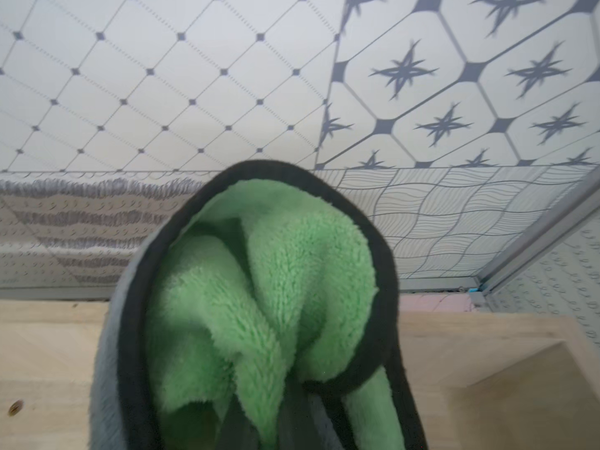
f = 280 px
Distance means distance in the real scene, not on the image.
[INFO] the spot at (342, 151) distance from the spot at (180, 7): 21.1 centimeters
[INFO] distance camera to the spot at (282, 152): 32.9 centimeters
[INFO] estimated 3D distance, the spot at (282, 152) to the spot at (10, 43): 26.7 centimeters
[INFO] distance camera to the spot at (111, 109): 26.0 centimeters
